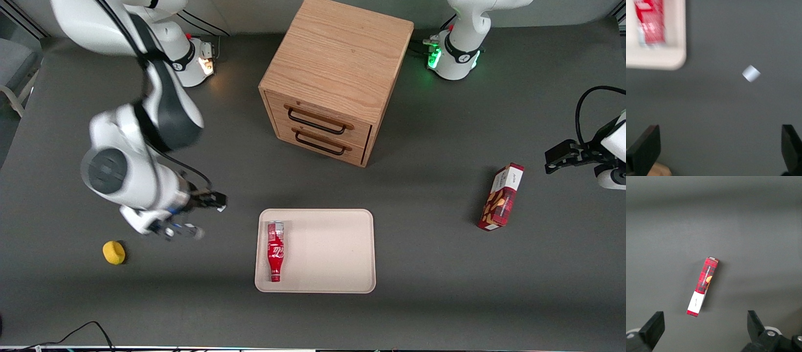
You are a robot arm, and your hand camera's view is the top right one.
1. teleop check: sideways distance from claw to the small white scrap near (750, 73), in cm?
4.8 cm right, more or less.
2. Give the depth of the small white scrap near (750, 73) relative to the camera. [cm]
Depth: 43.8 cm.
